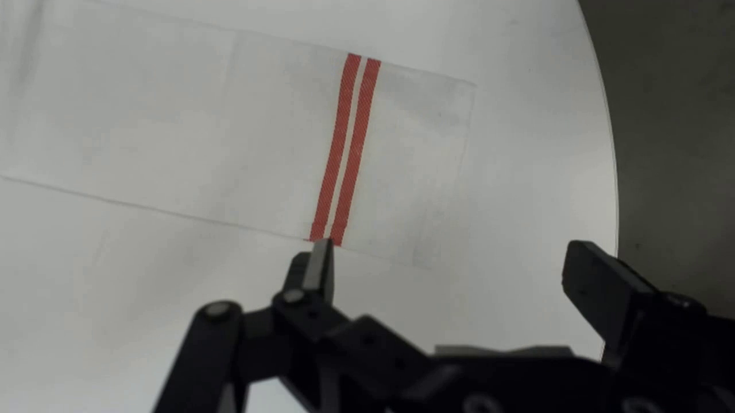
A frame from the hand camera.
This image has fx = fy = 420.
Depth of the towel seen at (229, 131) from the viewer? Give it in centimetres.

32.0cm

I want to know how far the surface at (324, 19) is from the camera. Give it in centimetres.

31.2cm

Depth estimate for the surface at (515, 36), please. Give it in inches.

11.9in

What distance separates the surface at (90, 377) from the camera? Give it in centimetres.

34.0cm

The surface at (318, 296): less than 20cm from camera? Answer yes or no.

Yes

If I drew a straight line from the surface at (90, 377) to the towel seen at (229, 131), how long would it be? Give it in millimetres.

229mm

